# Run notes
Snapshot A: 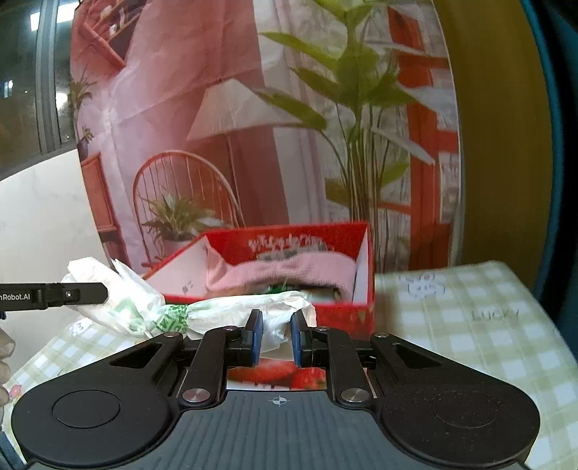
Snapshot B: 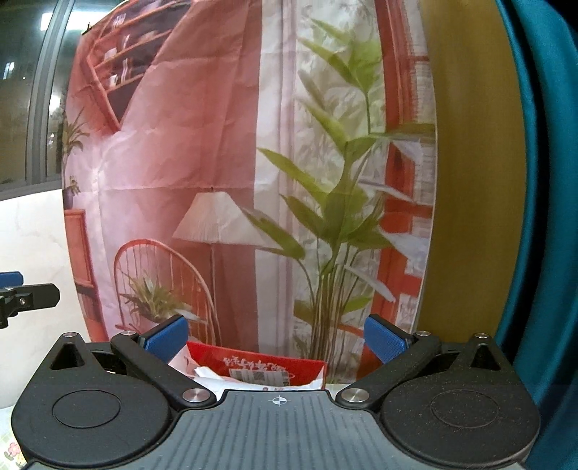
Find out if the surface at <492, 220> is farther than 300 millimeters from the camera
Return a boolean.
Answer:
True
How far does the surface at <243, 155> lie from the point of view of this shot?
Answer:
Measured from the camera, the surface at <243, 155> is 580 millimeters away.
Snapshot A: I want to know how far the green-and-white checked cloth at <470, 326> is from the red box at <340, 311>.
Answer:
The distance from the green-and-white checked cloth at <470, 326> to the red box at <340, 311> is 255 millimeters.
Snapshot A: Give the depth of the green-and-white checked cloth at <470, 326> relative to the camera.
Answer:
Along the camera's viewing axis, the green-and-white checked cloth at <470, 326> is 317 millimeters out.
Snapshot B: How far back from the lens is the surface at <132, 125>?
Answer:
From where the picture was taken, the surface at <132, 125> is about 655 millimeters away.
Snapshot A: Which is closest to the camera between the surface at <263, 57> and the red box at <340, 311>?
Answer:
Of the surface at <263, 57> and the red box at <340, 311>, the lower depth value goes to the red box at <340, 311>.
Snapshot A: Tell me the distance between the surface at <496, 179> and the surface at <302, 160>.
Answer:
The estimated distance from the surface at <302, 160> to the surface at <496, 179> is 439 millimeters.
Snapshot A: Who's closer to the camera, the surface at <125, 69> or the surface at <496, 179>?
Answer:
Of the surface at <125, 69> and the surface at <496, 179>, the camera is closer to the surface at <496, 179>.
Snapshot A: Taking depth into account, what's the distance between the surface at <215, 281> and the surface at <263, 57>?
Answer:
The actual distance between the surface at <215, 281> and the surface at <263, 57> is close to 484 millimeters.
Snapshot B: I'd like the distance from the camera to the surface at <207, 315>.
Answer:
As far as I can tell, the surface at <207, 315> is 713 millimeters from the camera.
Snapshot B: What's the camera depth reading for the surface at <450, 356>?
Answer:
The z-distance from the camera to the surface at <450, 356> is 72 millimeters.
